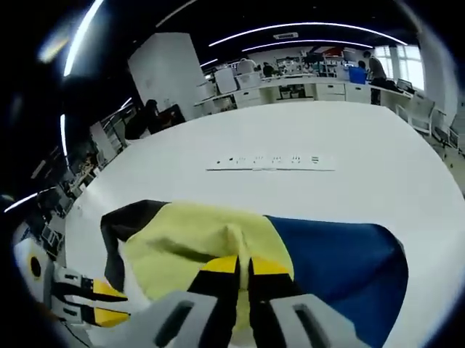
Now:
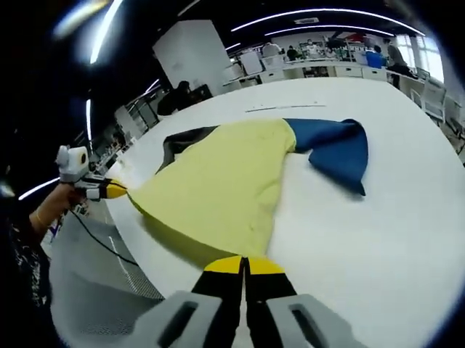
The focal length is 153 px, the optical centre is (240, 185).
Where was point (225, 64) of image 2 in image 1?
[198, 82]
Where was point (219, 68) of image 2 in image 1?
[192, 86]
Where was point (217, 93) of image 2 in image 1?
[188, 115]
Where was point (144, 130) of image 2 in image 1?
[117, 149]
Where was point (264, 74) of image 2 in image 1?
[238, 93]
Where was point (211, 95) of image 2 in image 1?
[183, 117]
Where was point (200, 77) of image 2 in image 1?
[171, 95]
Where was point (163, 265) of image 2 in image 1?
out of view
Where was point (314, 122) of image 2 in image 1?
[325, 235]
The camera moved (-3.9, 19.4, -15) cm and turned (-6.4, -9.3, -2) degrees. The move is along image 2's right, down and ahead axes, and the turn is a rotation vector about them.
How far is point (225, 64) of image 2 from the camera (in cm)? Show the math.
Same point in image 1: (198, 82)
Lens distortion: too large to triangulate
Estimated depth: about 247.0 cm
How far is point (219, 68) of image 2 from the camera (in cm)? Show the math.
Same point in image 1: (192, 86)
Lens distortion: too large to triangulate
Estimated depth: about 238.3 cm
